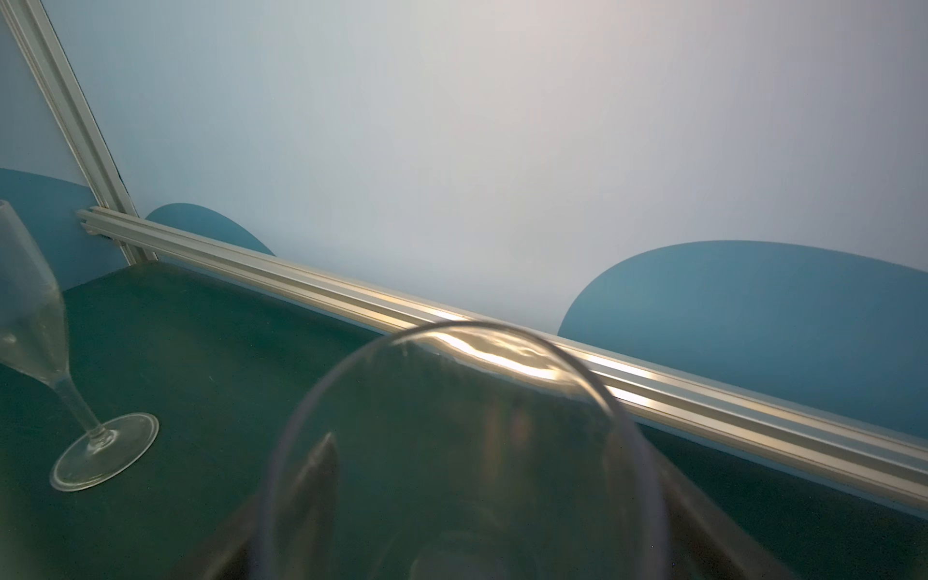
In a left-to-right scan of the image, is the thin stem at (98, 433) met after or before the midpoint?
before
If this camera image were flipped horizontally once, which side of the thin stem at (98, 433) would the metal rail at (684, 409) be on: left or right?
left
